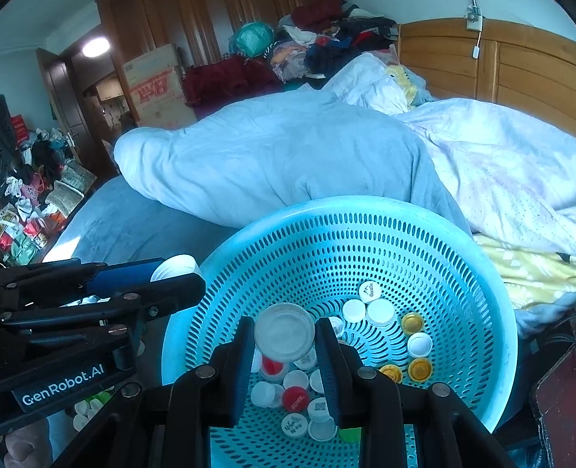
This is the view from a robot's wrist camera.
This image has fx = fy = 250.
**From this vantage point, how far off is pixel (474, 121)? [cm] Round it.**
about 46 centimetres

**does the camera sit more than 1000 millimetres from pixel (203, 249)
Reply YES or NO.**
NO

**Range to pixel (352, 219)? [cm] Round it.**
about 33 centimetres

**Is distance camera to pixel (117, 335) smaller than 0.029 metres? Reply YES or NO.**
NO

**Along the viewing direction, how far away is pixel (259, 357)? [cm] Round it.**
about 28 centimetres

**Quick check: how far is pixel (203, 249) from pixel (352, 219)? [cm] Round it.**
about 34 centimetres

